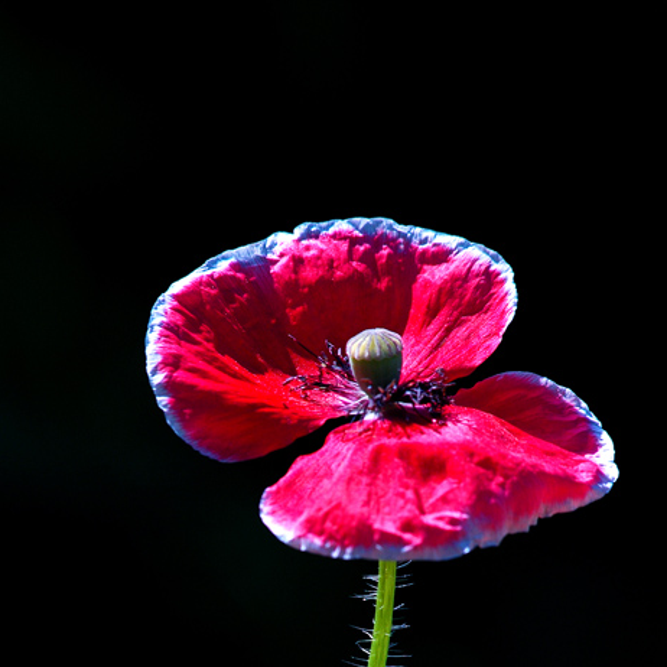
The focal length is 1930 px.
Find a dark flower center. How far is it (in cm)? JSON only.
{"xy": [376, 374], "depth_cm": 24.9}
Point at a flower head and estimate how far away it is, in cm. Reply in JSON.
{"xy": [384, 383], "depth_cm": 25.0}
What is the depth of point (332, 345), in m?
0.265
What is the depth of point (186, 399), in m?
0.249
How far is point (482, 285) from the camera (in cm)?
26.6
